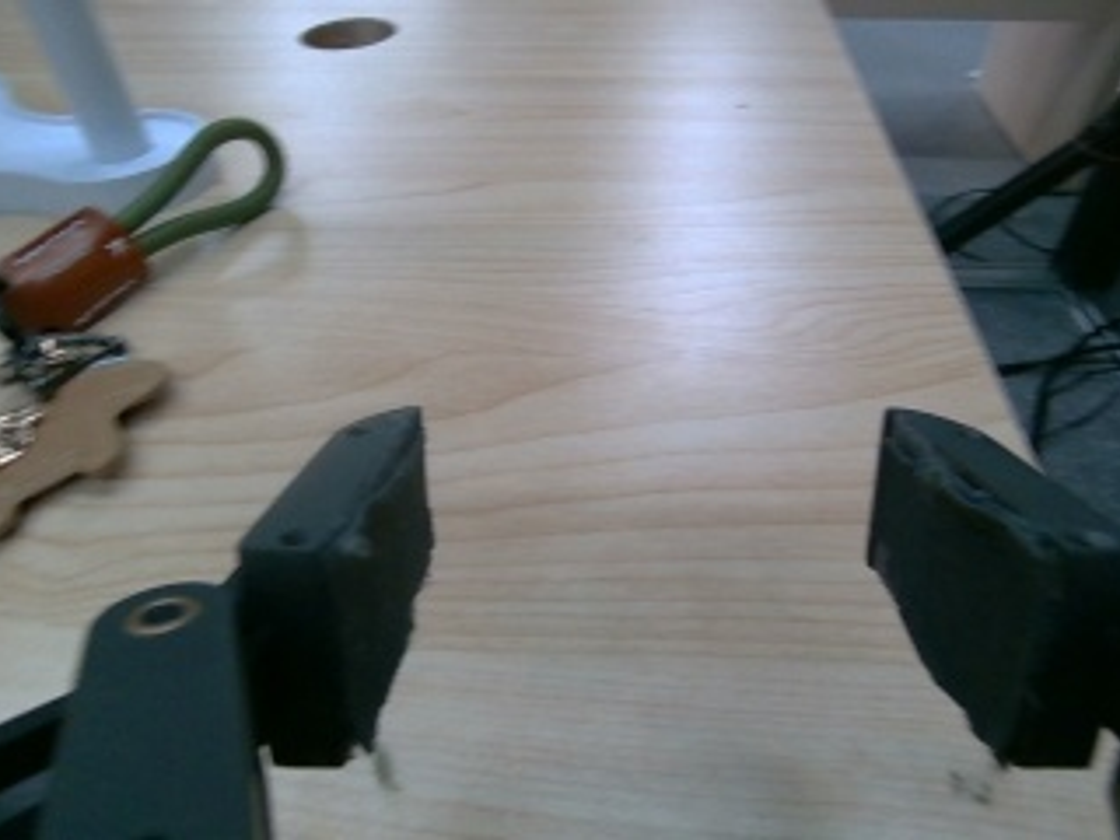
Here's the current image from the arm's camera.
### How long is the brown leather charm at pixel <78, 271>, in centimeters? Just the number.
3.7

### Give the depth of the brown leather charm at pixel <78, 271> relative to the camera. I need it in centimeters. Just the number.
20.9

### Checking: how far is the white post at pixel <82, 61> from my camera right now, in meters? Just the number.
0.244

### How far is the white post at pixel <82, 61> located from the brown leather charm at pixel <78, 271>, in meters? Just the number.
0.086

